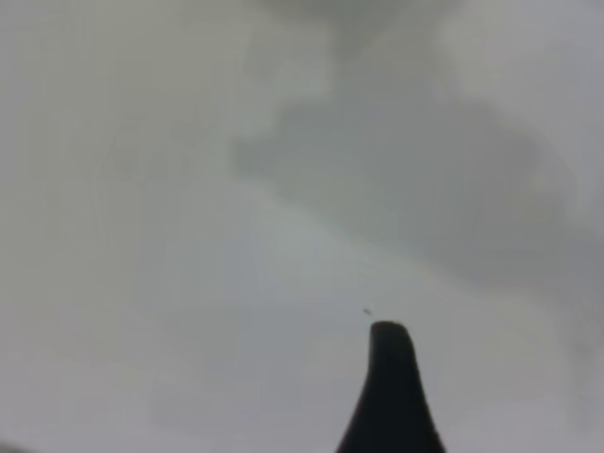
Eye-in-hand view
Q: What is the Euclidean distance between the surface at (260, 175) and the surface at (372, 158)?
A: About 6.5 cm apart.
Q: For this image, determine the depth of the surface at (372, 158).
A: 32.4 cm, roughly.
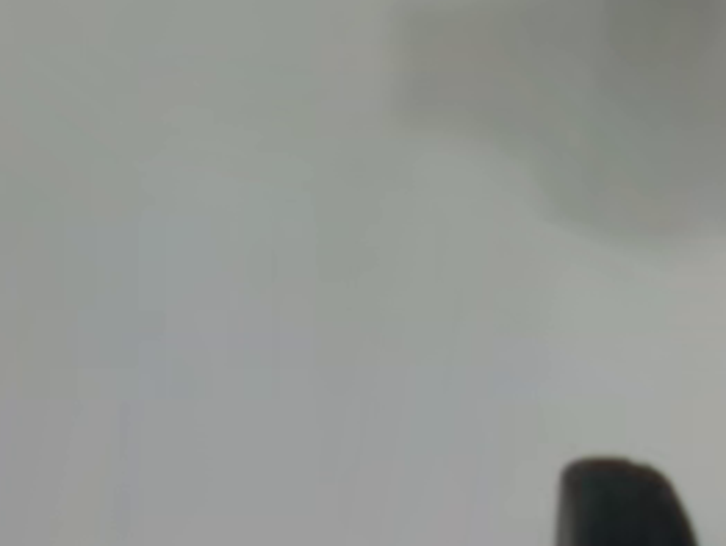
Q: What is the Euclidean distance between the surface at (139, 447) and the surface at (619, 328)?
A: About 9.8 cm apart.
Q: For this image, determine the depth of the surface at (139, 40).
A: 29.0 cm, roughly.
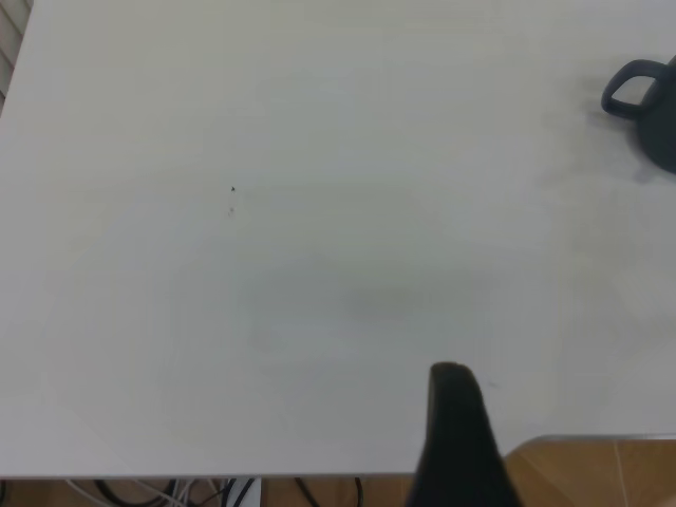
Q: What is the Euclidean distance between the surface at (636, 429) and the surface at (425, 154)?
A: About 27.1 cm apart.
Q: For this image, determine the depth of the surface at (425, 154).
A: 56.2 cm, roughly.
